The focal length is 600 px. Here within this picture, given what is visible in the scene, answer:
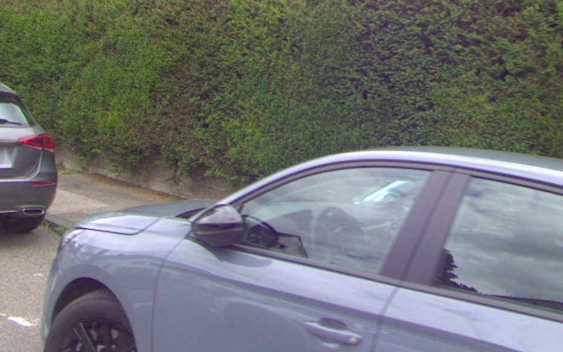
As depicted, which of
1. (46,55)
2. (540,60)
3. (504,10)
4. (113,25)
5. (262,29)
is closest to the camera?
(540,60)

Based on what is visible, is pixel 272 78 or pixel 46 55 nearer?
pixel 272 78

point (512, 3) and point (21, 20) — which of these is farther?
point (21, 20)

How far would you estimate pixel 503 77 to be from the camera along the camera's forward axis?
4.82 metres

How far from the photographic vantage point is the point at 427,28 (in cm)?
528

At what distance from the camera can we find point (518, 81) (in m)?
4.74

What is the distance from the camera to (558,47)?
4.45 metres

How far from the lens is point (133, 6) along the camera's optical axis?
8145 mm

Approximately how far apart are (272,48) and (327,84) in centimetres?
86

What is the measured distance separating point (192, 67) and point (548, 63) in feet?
13.8

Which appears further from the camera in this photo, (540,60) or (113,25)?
(113,25)

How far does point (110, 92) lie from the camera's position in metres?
8.45

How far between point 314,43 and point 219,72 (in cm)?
144

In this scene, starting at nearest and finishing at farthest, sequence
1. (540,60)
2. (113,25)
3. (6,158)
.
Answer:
(540,60) < (6,158) < (113,25)

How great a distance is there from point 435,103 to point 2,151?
375cm

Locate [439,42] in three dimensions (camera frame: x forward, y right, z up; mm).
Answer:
(5226, 1431, 1164)

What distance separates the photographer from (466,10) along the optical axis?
16.3 feet

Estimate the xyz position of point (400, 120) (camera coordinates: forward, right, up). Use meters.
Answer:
(5.49, 1.12, 0.50)

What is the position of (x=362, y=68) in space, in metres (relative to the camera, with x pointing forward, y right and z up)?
(5.69, 0.79, 1.00)

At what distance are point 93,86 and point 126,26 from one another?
107 cm

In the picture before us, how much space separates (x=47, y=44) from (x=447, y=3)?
6559 millimetres

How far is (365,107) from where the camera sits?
5.71m

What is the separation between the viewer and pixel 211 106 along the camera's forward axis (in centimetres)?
736
